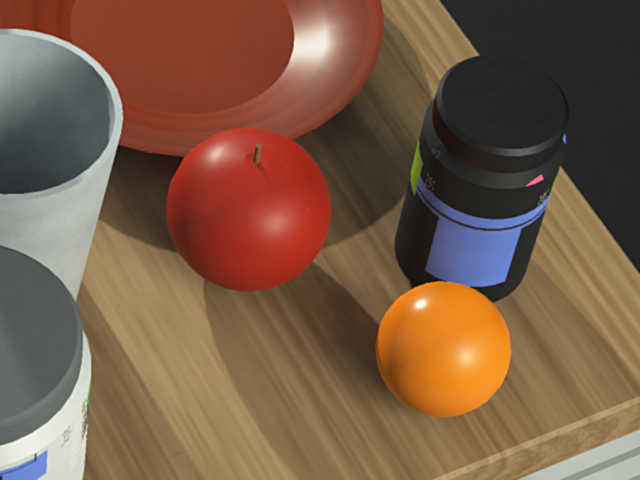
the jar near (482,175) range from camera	36 in
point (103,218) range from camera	39 in
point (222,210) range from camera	37 in
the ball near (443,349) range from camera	36 in
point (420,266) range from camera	38 in
